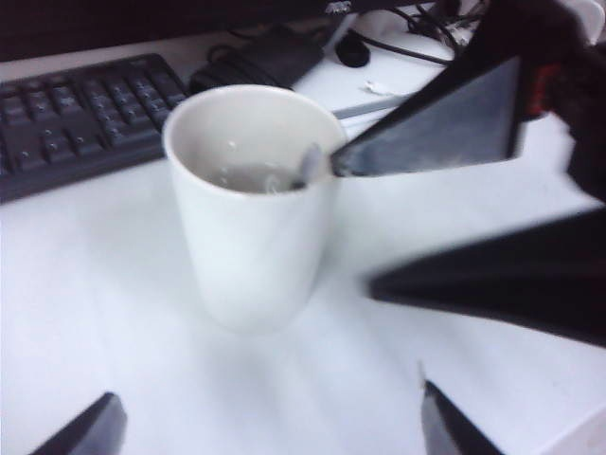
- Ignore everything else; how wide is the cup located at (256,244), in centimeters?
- About 7.3 centimetres.
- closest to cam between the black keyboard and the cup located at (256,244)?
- The cup.
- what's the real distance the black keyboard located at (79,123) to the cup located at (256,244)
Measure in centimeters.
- About 21.6 centimetres.
